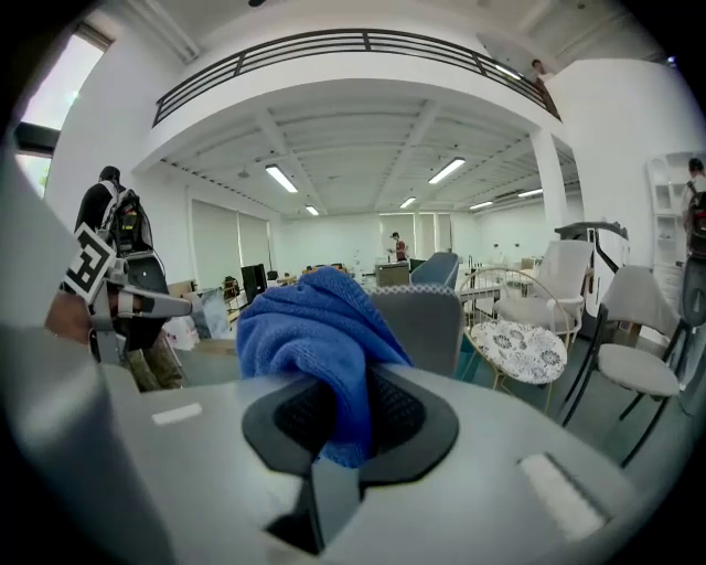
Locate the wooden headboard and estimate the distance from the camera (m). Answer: There isn't a wooden headboard in this view.
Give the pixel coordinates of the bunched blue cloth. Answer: (314, 326)
